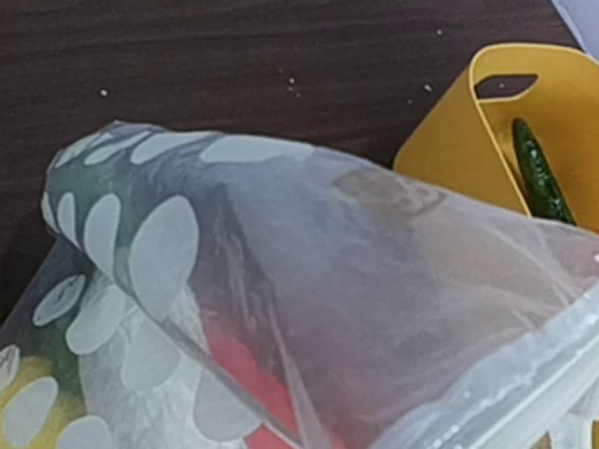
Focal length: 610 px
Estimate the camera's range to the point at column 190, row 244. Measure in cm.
15.5 centimetres
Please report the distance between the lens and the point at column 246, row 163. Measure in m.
0.160 metres
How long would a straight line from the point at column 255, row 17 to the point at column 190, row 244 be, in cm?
34.7 centimetres
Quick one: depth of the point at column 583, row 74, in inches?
17.7 inches
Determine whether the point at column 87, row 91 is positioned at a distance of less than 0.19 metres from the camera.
nope
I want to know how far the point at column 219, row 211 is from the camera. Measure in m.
0.151 metres
